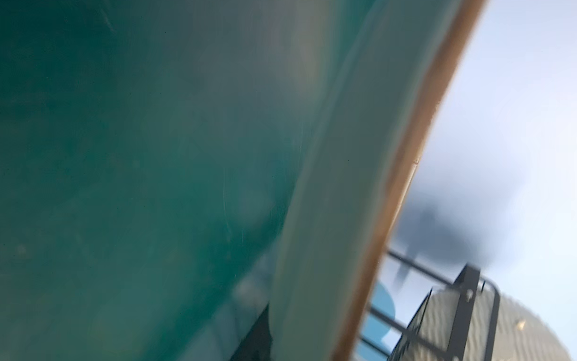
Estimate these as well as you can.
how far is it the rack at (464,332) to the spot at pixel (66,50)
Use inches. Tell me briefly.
I get 18.5 inches.
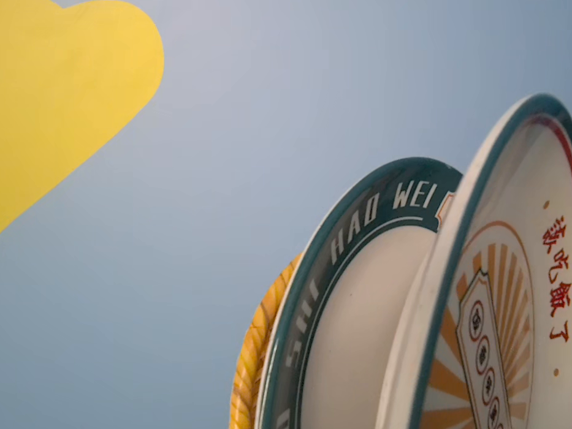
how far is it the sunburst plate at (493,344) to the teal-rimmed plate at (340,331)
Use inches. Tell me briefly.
I get 2.4 inches.
